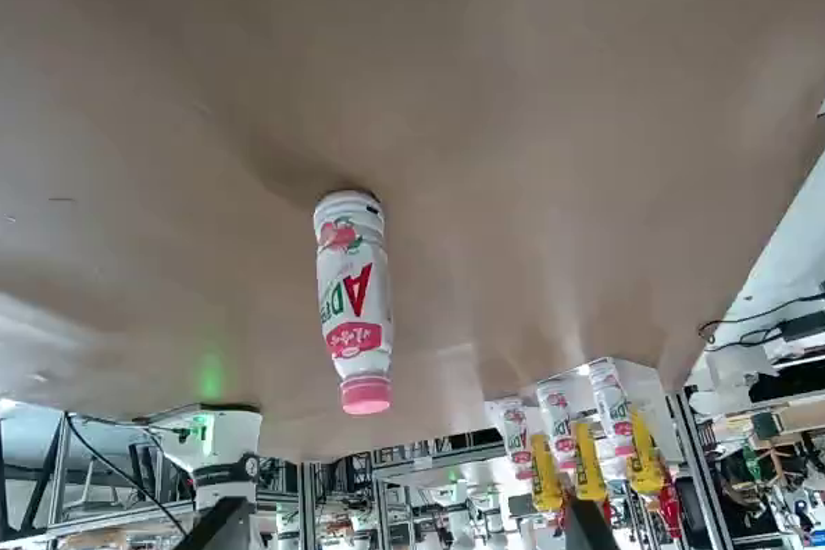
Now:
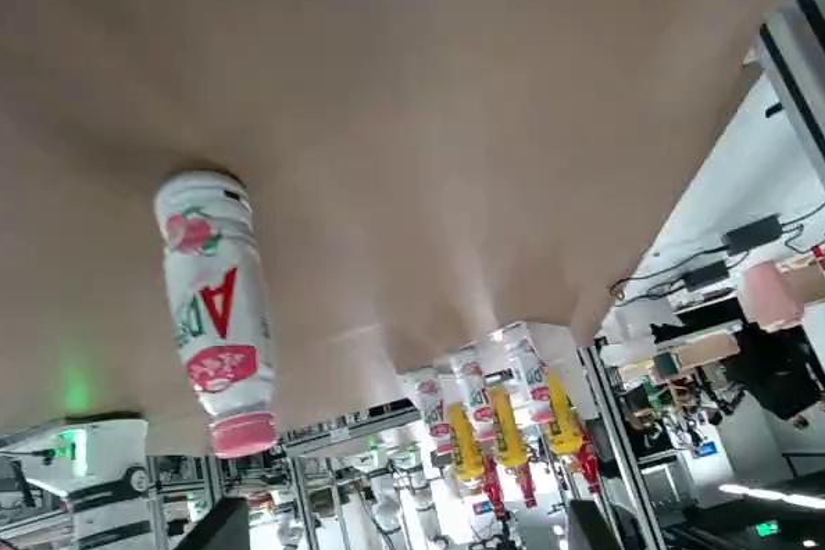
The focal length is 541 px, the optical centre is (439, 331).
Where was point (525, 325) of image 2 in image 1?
[612, 361]
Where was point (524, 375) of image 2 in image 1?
[607, 409]
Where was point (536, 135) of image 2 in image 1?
[625, 173]
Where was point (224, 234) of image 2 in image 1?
[364, 238]
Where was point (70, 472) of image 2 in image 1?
[199, 451]
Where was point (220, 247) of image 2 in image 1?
[360, 248]
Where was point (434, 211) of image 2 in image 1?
[531, 237]
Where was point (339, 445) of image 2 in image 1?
[421, 473]
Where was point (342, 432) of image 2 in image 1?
[425, 461]
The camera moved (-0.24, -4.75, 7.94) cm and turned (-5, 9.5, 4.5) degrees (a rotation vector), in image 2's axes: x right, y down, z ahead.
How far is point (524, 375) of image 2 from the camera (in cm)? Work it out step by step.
Same point in image 1: (607, 409)
Lens distortion: small
Corrected for the turn = (607, 409) rotated by (5, -9.5, -4.5) degrees = (515, 350)
Shift in y = 350 - 375 = -25 px
Pixels from centre = 350 - 331 = 19 px
Depth = (focal length × move down - pixels from centre × move ahead) / shift = (541 × (-4.75) - 19 × 7.94) / (-25) = (-2569.75 - 150.86) / (-25) = -2720.61 / (-25) = 108.8 cm
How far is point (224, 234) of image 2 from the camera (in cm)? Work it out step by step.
Same point in image 1: (364, 238)
Lens distortion: small
Corrected for the turn = (364, 238) rotated by (5, -9.5, -4.5) degrees = (258, 194)
Shift in y = 194 - 234 = -40 px
Pixels from centre = 194 - 331 = -137 px
Depth = (focal length × move down - pixels from centre × move ahead) / shift = (541 × (-4.75) - (-137) × 7.94) / (-40) = (-2569.75 - (-1087.78)) / (-40) = -1481.97 / (-40) = 37.0 cm
